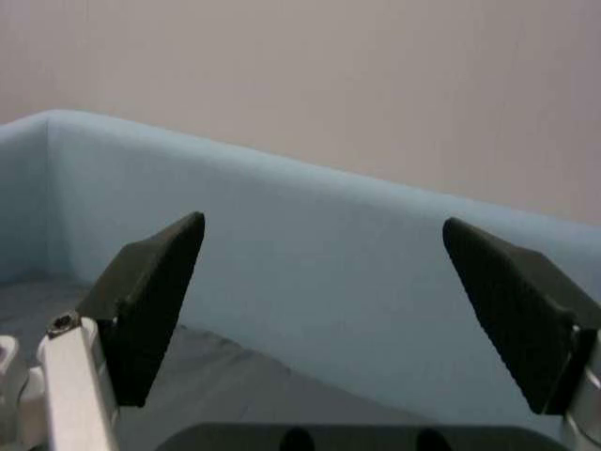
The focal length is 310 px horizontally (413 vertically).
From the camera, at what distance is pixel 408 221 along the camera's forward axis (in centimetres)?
63.3

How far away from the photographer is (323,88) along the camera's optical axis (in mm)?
723

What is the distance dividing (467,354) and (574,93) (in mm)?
451

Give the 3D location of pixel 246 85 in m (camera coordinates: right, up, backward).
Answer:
(-0.130, 0.269, -0.768)

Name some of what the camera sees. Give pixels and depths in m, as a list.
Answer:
- light blue backrest [338,302]: 0.702 m

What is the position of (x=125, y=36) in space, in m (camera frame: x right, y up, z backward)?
(-0.477, 0.395, -0.836)

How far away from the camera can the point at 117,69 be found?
0.860m

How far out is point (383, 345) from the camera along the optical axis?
68.9 cm

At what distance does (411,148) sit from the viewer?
697 millimetres

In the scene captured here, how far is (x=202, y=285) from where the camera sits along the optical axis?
78.7 centimetres

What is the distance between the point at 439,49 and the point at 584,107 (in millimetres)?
294

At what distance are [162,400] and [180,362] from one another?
0.324 ft

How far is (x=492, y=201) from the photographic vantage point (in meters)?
0.672

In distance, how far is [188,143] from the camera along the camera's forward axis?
74.7 centimetres

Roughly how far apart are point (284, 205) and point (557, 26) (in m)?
0.613
